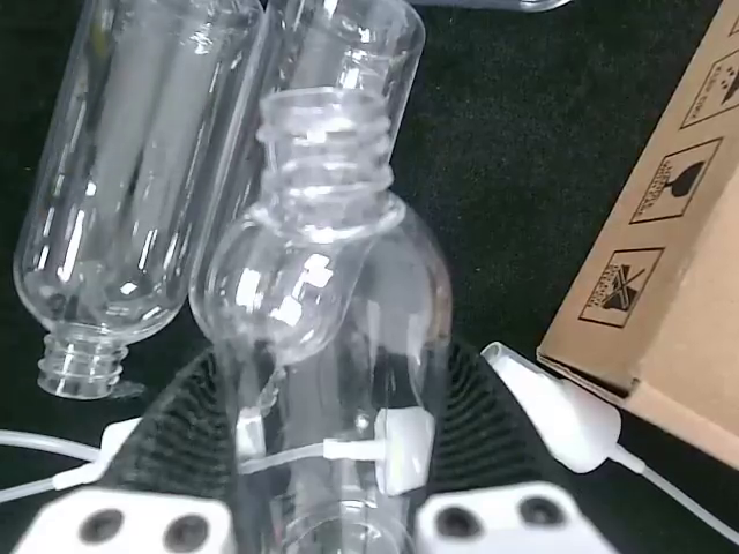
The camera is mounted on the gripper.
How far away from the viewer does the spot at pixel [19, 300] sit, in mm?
157 millimeters
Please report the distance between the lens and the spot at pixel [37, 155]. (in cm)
15.5 centimeters
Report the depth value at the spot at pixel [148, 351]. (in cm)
15.9 centimeters
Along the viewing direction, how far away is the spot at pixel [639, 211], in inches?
6.0 inches
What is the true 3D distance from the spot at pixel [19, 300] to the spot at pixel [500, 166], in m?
0.152 meters
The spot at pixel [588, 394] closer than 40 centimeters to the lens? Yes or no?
Yes
